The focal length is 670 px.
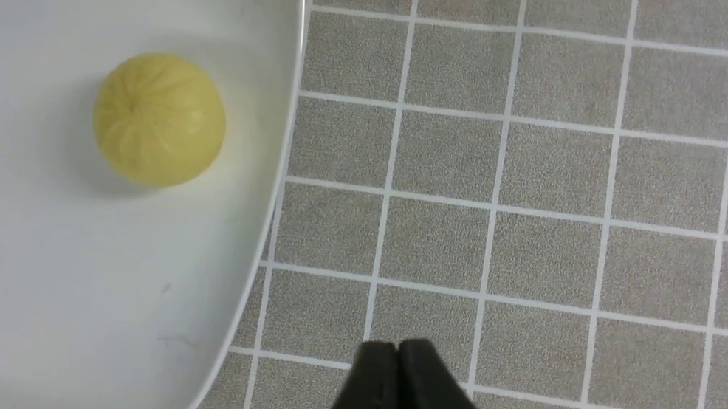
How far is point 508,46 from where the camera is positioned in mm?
305

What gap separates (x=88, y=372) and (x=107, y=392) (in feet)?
0.045

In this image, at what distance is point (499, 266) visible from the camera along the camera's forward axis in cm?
29.7

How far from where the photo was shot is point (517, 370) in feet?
0.959

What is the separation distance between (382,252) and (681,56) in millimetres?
159

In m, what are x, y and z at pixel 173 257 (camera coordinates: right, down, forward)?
(-0.087, 0.024, 0.305)

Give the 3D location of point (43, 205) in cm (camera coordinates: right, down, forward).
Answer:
(-14.8, 0.1, 31.3)

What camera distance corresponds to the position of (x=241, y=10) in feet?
1.012

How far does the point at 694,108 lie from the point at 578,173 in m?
0.058

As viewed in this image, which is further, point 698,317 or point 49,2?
point 49,2

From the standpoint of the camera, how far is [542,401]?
29.0 centimetres

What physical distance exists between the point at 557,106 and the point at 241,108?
0.468 ft

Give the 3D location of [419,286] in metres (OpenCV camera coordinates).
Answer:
(0.025, 0.037, 0.299)

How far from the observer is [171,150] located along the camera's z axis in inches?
10.81

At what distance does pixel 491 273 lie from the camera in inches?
11.70

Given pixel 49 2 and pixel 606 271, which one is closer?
pixel 606 271

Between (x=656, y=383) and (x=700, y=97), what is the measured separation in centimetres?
12.6

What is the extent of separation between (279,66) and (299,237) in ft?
0.254

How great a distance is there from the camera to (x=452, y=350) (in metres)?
0.295

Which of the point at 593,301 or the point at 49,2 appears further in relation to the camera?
the point at 49,2

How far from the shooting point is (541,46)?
11.96 inches
